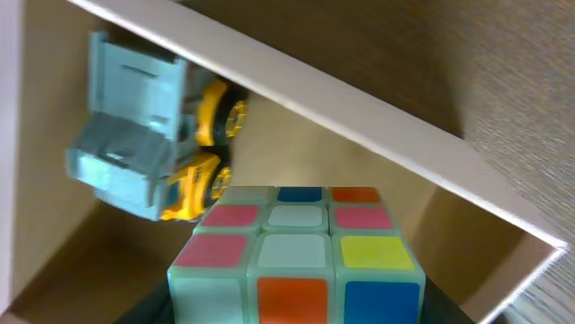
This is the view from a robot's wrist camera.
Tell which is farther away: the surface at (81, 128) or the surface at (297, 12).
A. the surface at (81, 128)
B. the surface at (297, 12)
B
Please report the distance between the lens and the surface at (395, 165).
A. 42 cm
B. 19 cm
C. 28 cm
B
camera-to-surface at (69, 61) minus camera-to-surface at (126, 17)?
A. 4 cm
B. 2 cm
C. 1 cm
A
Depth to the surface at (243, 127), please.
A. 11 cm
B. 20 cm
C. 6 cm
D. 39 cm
B
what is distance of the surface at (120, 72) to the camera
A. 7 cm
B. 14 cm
B
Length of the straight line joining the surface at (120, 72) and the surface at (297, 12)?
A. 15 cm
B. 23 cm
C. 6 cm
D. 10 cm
D
